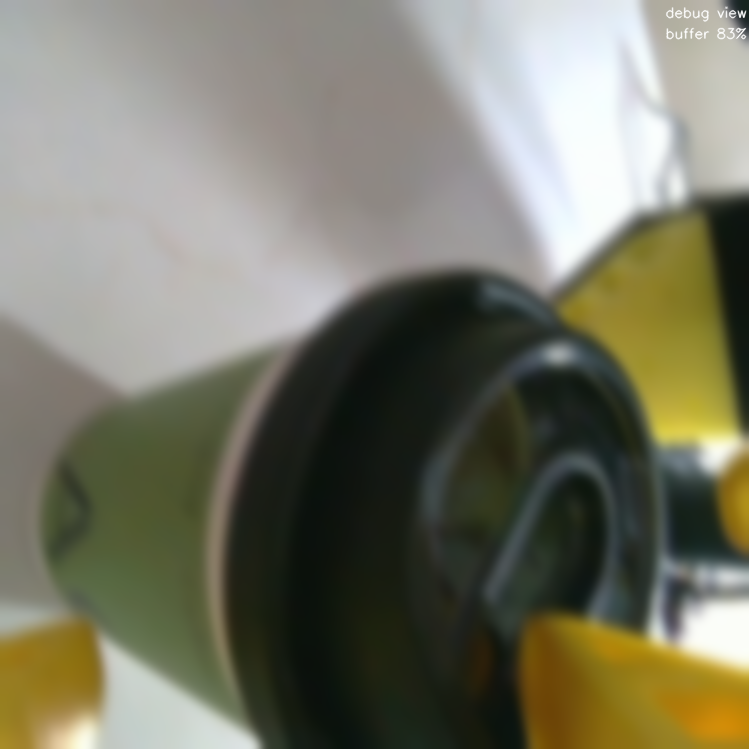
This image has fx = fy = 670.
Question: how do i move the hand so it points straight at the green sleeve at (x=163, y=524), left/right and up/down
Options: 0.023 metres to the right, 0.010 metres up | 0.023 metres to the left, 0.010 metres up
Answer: 0.023 metres to the left, 0.010 metres up

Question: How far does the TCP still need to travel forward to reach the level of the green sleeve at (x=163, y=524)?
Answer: 0.017 metres.

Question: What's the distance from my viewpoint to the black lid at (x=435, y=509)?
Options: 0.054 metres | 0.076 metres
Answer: 0.076 metres

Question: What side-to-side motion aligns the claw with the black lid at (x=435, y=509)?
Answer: 0.014 metres to the right.

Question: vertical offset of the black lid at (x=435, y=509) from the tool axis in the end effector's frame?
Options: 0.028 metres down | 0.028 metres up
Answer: 0.028 metres up

